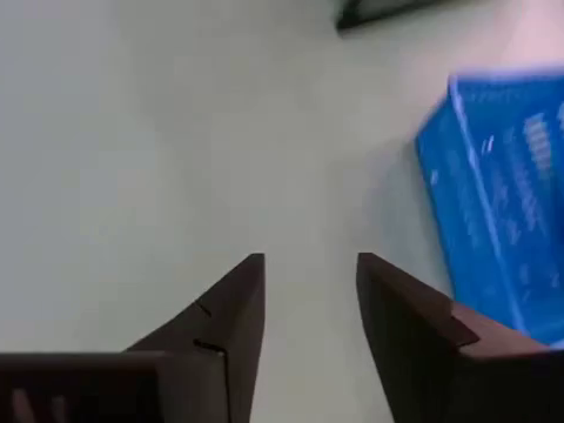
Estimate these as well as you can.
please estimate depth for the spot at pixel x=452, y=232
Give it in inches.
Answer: 9.1
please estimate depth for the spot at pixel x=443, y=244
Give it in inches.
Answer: 9.7
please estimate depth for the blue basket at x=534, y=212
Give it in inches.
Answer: 10.3
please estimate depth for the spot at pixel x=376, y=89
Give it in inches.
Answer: 10.4
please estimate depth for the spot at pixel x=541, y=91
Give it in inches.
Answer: 9.3
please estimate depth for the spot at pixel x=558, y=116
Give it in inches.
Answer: 9.6
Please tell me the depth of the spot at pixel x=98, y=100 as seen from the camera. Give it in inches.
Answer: 8.6
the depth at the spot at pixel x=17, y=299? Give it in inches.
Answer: 7.5
